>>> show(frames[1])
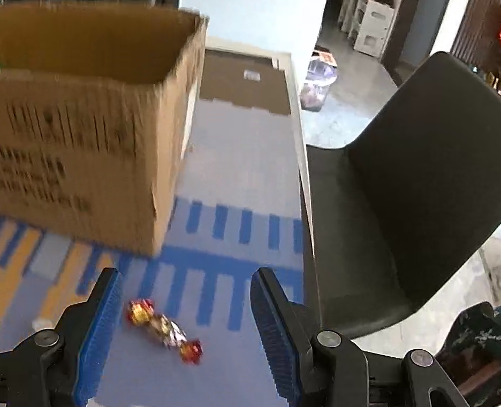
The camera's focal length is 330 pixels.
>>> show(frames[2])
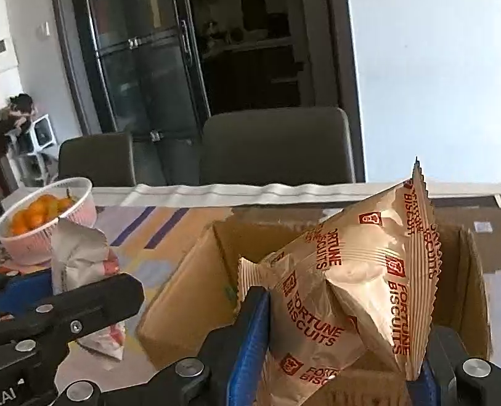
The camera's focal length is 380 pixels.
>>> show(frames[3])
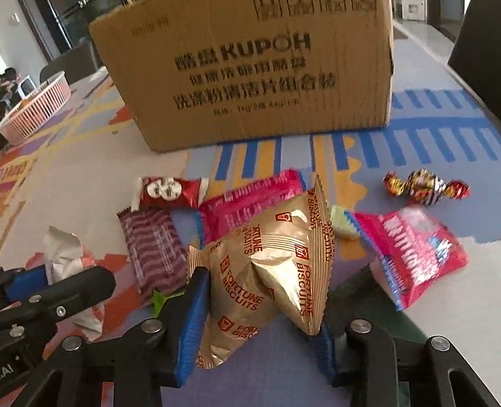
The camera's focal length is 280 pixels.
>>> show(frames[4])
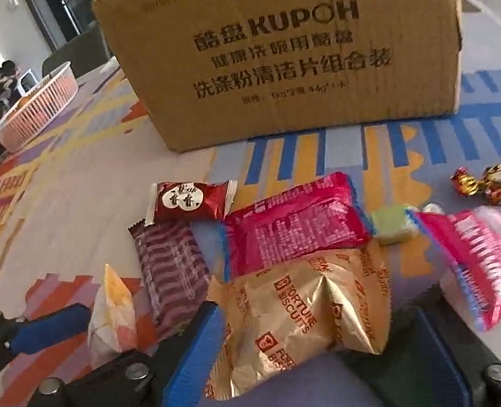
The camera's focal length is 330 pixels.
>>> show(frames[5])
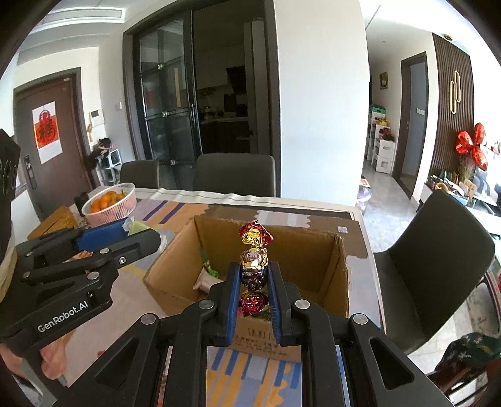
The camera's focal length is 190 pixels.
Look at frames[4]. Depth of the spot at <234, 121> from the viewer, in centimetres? 24.3 cm
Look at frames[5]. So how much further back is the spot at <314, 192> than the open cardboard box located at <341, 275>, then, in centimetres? 120.4 cm
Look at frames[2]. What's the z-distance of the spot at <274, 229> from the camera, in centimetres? 33.9 cm
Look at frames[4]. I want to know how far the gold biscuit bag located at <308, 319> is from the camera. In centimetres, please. 11.0 cm
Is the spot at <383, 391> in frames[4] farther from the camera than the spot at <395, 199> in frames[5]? no
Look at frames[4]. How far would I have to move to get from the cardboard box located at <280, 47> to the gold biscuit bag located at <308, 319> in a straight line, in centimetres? 15.8 cm
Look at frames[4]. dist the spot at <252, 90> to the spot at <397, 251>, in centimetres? 14.2 cm
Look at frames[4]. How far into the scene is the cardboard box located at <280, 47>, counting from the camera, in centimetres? 18.8 cm
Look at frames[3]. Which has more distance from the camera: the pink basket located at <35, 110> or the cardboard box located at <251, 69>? the pink basket
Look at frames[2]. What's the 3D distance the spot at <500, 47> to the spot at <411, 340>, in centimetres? 137.9 cm
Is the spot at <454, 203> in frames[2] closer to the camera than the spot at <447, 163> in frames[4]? no
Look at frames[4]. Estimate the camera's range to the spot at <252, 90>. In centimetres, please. 21.7 cm
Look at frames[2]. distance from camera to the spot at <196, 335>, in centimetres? 32.2 cm
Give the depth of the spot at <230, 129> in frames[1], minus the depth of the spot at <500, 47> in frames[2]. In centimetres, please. -63.4 cm
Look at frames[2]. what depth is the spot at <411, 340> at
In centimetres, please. 7.6 cm
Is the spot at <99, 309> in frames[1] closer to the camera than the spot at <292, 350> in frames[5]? yes
